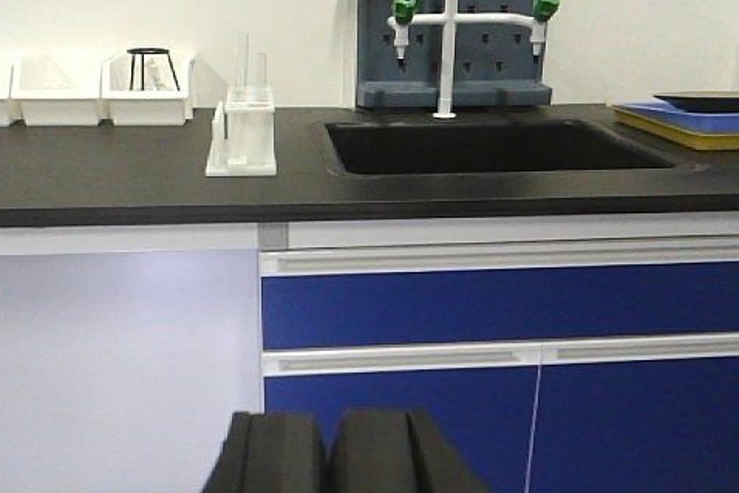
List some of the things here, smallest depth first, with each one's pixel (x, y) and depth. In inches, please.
white plastic bin: [152, 96], 55.0 in
black sink: [541, 146], 58.8 in
white plastic bin: [61, 87], 62.5 in

